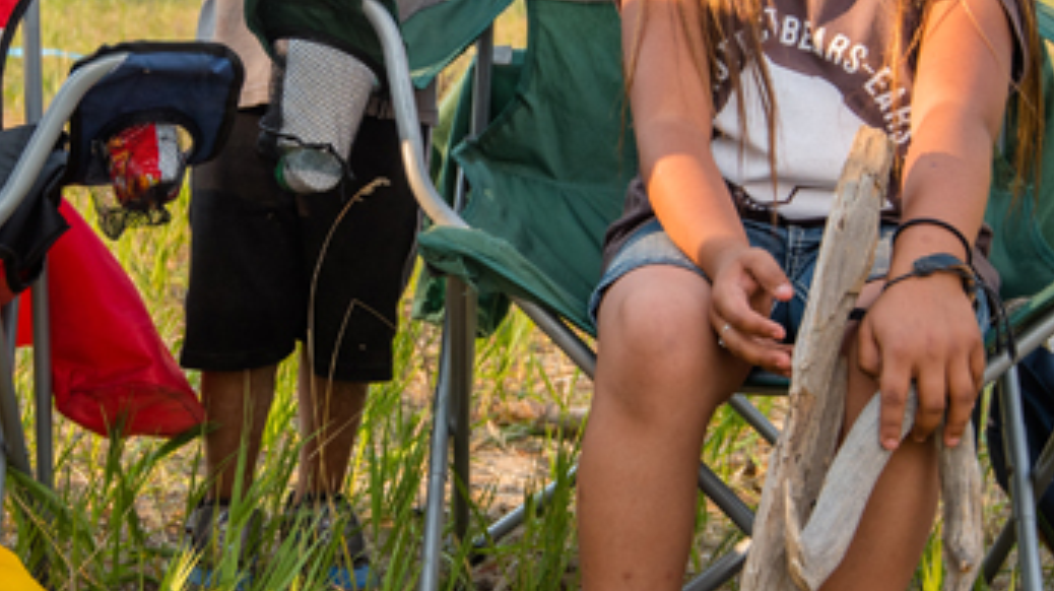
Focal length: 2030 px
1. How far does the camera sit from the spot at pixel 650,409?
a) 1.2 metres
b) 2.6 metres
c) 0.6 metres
a
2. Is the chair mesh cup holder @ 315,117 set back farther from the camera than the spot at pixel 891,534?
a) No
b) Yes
b
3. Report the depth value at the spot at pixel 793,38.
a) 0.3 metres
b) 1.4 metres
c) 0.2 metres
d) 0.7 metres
b
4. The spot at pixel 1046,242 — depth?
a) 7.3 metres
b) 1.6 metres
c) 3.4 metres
b
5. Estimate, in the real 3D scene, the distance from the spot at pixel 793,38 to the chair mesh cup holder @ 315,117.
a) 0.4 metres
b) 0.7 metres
a
